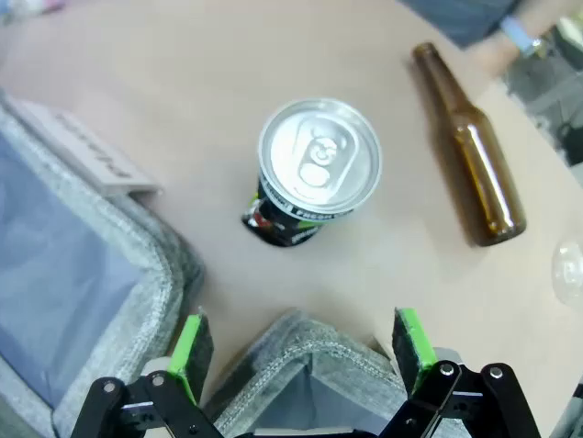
How far does the camera sit from the spot at pixel 195,205?
a: 25.2 cm b: 17.1 cm
a
Tell me the distance from the viewpoint to the spot at pixel 317,77.
a: 60.0 cm b: 13.4 cm c: 28.4 cm d: 6.4 cm
c
Which has more distance from the camera: the spot at pixel 468,82 or the spot at pixel 34,134?
a: the spot at pixel 468,82 b: the spot at pixel 34,134
a
What is the depth value of the spot at pixel 198,50?
a: 128.2 cm b: 27.4 cm c: 59.2 cm
b
Not the pixel distance, the real one: how far is the spot at pixel 198,50 from the spot at pixel 396,69?
a: 8.8 cm b: 19.0 cm
b
Find the real distance, not the image one, between the spot at pixel 317,77 and the spot at pixel 195,205.
a: 15.6 cm b: 26.4 cm
a
